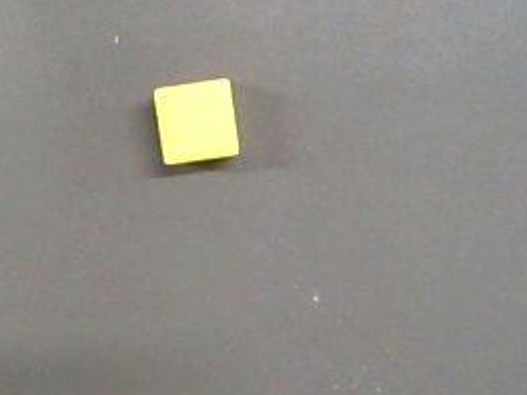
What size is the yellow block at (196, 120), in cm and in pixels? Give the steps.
True span ~ 5.3 cm
Opposite edges: (191, 82), (202, 160)
Span in pixels = sqrt((202 - 191)**2 + (160 - 82)**2) = 79 px
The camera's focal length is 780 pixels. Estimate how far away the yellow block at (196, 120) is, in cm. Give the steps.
Distance from the camera = focal length * true span / span in pixels = 780 * 5.3 / 79 = 52.3 cm
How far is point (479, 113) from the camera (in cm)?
54.8
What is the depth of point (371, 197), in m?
0.56
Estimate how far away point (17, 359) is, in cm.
59.1
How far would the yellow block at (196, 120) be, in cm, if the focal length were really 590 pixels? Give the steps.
Distance from the camera = focal length * true span / span in pixels = 590 * 5.3 / 79 = 39.6 cm
